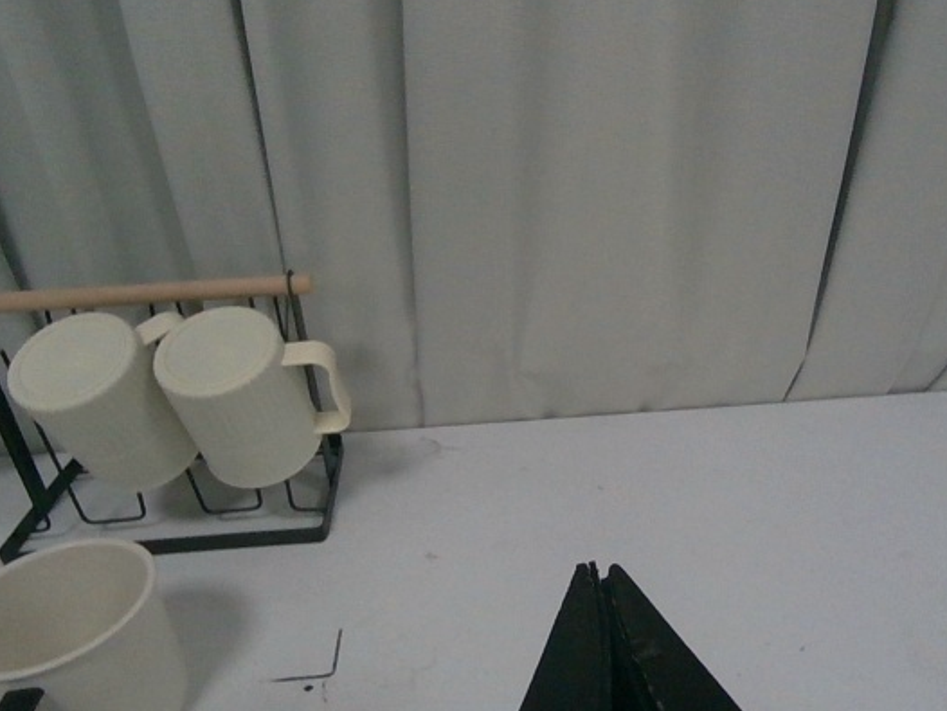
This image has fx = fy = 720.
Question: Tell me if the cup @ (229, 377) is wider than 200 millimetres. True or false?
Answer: False.

